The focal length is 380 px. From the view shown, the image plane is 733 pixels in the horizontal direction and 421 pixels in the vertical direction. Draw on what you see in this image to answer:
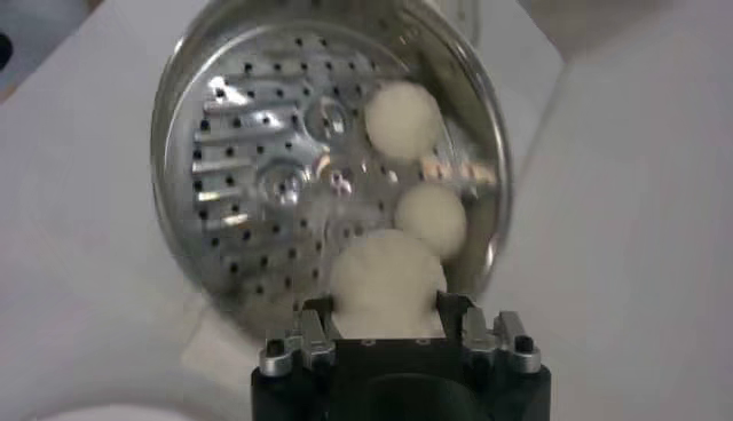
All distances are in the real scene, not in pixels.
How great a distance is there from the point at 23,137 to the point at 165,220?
0.732 feet

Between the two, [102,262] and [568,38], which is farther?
[568,38]

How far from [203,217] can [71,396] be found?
242 mm

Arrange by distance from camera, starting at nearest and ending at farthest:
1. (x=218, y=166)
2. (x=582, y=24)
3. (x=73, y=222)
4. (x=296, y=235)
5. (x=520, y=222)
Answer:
(x=218, y=166), (x=296, y=235), (x=73, y=222), (x=520, y=222), (x=582, y=24)

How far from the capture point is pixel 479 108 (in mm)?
359

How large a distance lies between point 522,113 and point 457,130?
0.353 meters

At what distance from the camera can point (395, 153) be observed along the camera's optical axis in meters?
0.362

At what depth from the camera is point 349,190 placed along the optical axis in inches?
14.00

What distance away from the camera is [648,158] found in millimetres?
496

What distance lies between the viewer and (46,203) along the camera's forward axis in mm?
361

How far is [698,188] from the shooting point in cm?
42.9

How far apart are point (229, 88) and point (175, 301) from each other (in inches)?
9.42

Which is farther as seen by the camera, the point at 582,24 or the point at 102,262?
the point at 582,24

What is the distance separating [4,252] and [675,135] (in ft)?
2.499

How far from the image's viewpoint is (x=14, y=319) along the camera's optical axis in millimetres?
345

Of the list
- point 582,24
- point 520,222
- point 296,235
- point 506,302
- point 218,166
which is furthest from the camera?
point 582,24

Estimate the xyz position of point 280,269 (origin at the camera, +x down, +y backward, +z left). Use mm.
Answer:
(44, -319, 76)

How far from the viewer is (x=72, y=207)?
0.370 metres

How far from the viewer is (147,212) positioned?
15.72 inches

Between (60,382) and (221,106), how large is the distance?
307 mm

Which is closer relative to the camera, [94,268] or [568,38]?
[94,268]

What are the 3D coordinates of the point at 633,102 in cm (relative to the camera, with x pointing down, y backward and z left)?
(-17.5, -56.9, -40.3)

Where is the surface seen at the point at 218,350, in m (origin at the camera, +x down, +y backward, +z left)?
(0.087, -0.245, 0.099)
